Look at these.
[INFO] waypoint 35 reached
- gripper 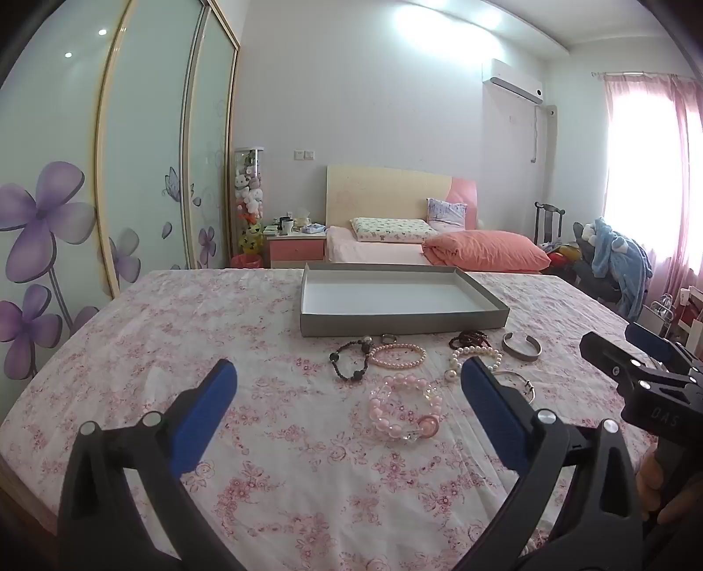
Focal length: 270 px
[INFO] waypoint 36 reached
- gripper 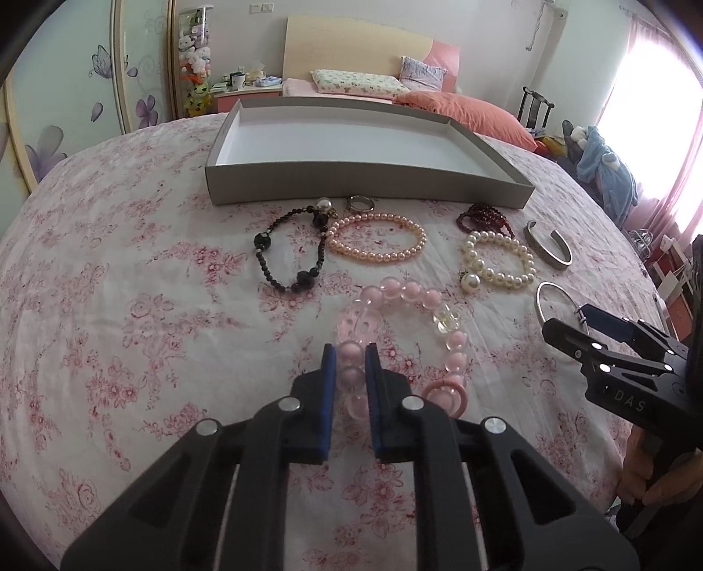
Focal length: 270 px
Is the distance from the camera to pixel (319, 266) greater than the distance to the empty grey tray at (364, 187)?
no
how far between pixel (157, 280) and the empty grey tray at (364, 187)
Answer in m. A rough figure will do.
0.17
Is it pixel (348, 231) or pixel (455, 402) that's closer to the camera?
pixel (455, 402)
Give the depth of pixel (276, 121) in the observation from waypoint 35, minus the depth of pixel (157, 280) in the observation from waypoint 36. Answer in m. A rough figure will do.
1.84
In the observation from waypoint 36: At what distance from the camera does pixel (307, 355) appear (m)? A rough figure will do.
0.13
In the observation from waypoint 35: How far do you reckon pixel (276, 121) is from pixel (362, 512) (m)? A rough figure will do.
2.53
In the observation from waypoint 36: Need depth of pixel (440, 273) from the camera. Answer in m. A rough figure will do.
0.18
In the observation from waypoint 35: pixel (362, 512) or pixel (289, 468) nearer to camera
pixel (362, 512)
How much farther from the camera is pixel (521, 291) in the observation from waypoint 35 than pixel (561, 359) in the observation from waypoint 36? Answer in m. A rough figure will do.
0.40
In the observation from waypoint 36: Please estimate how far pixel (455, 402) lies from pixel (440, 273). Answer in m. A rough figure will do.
0.09
